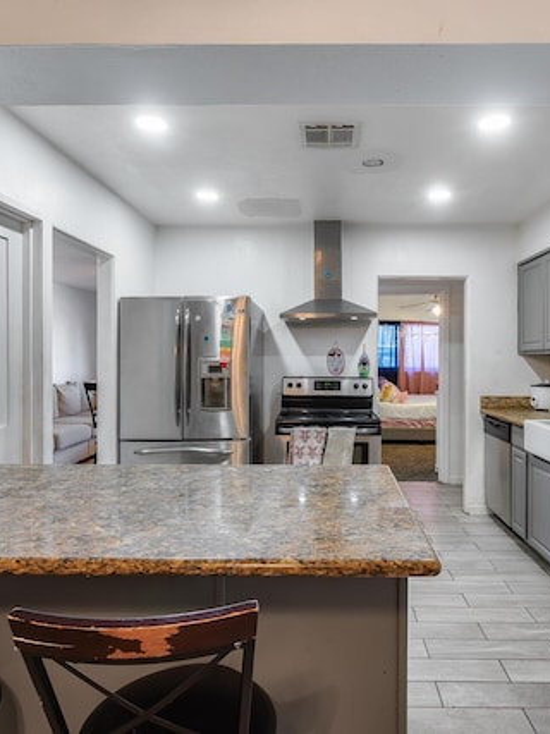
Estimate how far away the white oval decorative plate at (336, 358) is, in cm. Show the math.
Edges: (335, 344), (335, 376)
Actual span ~ 29.2 cm
Span in pixels = 376 - 344 = 32 px
Focal length ~ 490 px
Distance from the camera = focal length * actual span / span in pixels = 490 * 29.2 / 32 = 447.1 cm
